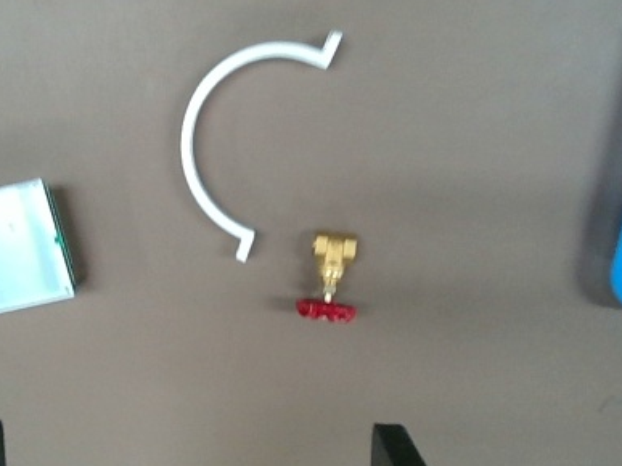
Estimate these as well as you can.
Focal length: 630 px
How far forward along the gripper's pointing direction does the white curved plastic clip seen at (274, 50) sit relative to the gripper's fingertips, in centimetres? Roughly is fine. About 34cm, forward only.
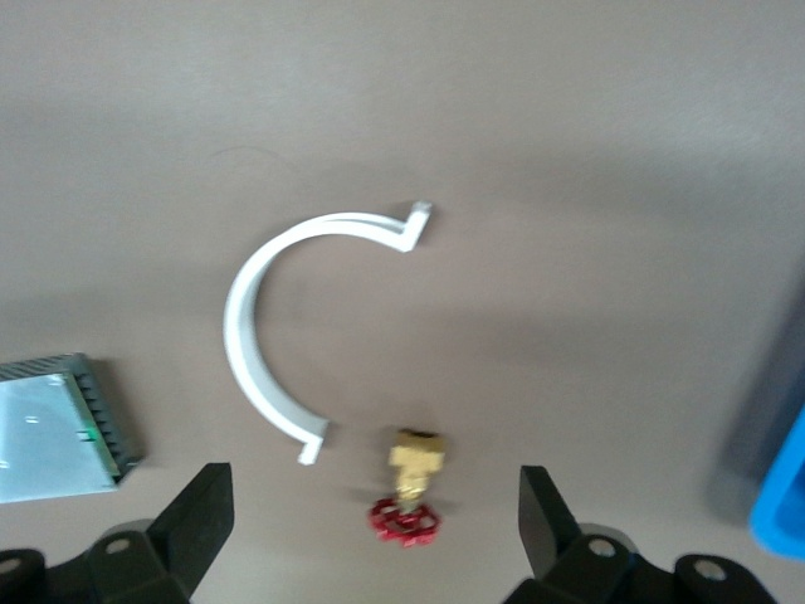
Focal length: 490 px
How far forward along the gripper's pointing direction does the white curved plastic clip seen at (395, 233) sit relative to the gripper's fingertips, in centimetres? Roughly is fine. About 13cm, forward only.
